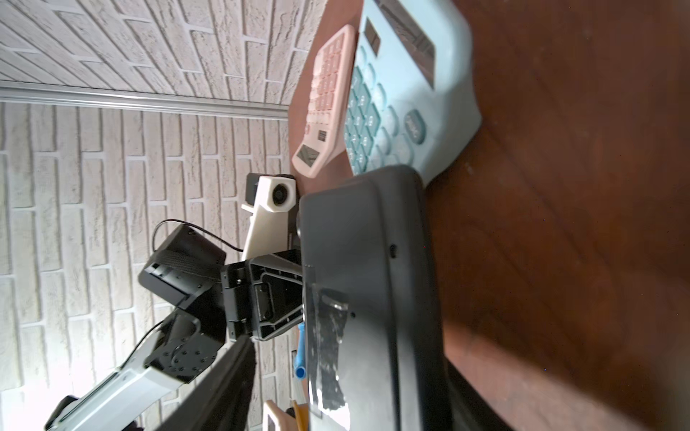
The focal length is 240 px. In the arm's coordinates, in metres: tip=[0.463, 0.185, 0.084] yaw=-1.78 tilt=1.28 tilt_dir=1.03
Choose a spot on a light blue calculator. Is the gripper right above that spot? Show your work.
Light blue calculator: pixel (413, 117)
Where the gripper would land: (480, 317)
Error right in the image ≈ -0.016 m
Error up in the image ≈ 0.088 m
Image right, in the arm's axes = (cos(yaw), sin(yaw)) = (cos(-1.78), sin(-1.78)) = (-0.208, -0.978)
Image up, in the arm's axes = (-sin(yaw), cos(yaw)) = (0.978, -0.208)
Move = error right × image right + error up × image up = -0.016 × (-0.208, -0.978) + 0.088 × (0.978, -0.208) = (0.089, -0.003) m
Goal = tip + move = (0.463, 0.185) + (0.089, -0.003) = (0.552, 0.182) m
Distance to move = √(0.089² + (-0.003)²) = 0.089 m
Lined up (within 0.02 m)? 0.089 ≥ 0.02, so no
